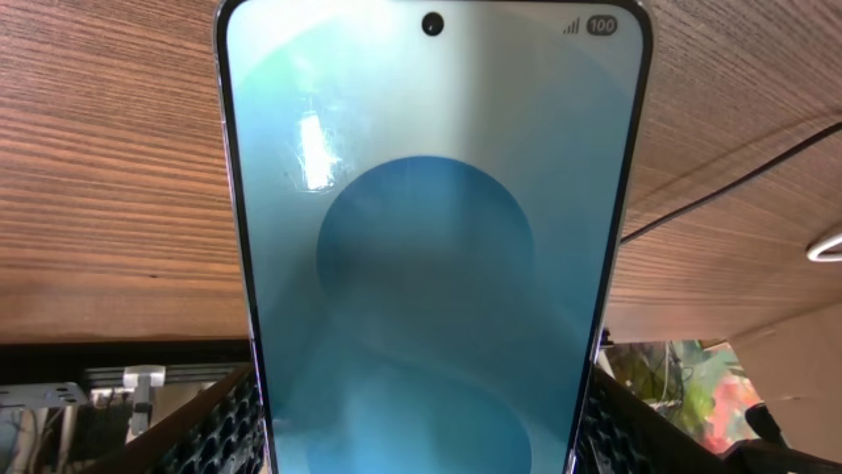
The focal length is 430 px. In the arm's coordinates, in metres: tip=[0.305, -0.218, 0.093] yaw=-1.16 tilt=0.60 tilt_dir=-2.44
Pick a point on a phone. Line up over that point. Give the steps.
Phone: pixel (430, 117)
Where the gripper would land: (418, 389)
Error right in the picture ≈ 0.008 m
Error up in the picture ≈ 0.049 m
Picture right, in the arm's axes = (cos(yaw), sin(yaw)) = (cos(-1.16), sin(-1.16)) = (0.399, -0.917)
Picture up, in the arm's axes = (-sin(yaw), cos(yaw)) = (0.917, 0.399)
Move = error right · picture right + error up · picture up = 0.008 · (0.399, -0.917) + 0.049 · (0.917, 0.399) = (0.048, 0.012) m
Goal = tip + move = (0.305, -0.218) + (0.048, 0.012) = (0.353, -0.206) m
Length of the move = √(0.048² + 0.012²) = 0.049 m
Lined up already (within 0.02 m)? 0.049 ≥ 0.02, so no
